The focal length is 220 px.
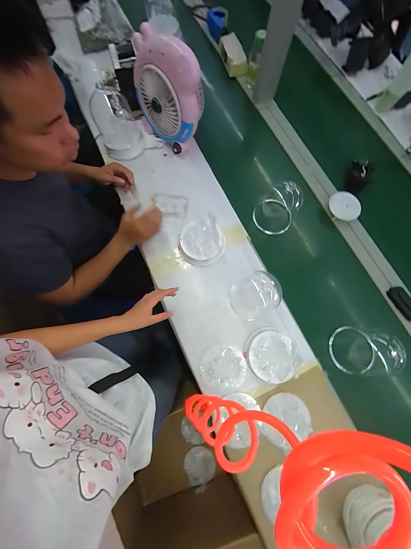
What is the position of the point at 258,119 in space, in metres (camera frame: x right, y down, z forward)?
(0.244, -0.710, 1.018)

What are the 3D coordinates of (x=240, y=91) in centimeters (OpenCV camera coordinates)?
(14.7, -77.7, 94.0)

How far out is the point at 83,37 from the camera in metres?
1.012

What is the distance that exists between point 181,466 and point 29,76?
123.7 cm

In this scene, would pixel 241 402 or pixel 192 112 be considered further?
pixel 192 112

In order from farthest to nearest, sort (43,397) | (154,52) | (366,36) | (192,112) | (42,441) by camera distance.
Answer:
(366,36)
(192,112)
(154,52)
(43,397)
(42,441)

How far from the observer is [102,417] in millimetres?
351

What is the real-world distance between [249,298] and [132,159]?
25.65 inches

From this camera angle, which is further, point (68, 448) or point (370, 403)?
point (370, 403)

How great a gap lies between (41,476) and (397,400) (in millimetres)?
923

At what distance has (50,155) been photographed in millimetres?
412

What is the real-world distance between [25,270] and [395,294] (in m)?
1.033

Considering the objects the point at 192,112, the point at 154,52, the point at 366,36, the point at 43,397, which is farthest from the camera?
the point at 366,36

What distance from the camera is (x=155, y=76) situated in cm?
67.6

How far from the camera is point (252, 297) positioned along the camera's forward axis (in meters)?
0.667

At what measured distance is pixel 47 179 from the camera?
0.586 m

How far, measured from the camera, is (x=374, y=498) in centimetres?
51.6

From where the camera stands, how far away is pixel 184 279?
0.705 meters

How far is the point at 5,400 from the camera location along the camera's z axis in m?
0.233

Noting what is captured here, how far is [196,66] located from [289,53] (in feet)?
1.163

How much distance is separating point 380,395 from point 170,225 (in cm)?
89.0

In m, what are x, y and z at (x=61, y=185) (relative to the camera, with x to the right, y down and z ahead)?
(-0.397, -0.245, 0.609)

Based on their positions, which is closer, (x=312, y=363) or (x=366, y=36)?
(x=312, y=363)
